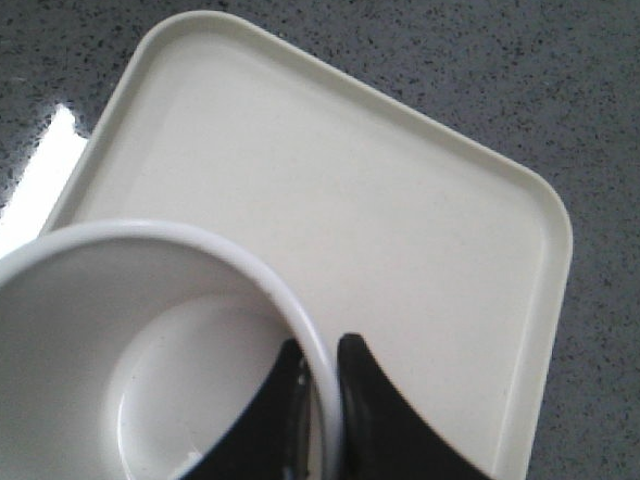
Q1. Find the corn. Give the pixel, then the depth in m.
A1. No corn visible.

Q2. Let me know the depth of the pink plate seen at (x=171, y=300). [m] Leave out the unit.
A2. Not in the image.

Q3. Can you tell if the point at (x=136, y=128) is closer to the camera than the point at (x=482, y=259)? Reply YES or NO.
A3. YES.

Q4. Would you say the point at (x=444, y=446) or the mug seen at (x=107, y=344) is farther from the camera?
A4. mug seen at (x=107, y=344)

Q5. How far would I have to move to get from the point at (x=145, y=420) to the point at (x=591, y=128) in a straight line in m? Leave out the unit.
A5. 0.274

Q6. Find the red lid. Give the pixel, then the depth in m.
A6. Not in view.

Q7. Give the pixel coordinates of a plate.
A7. (x=355, y=202)

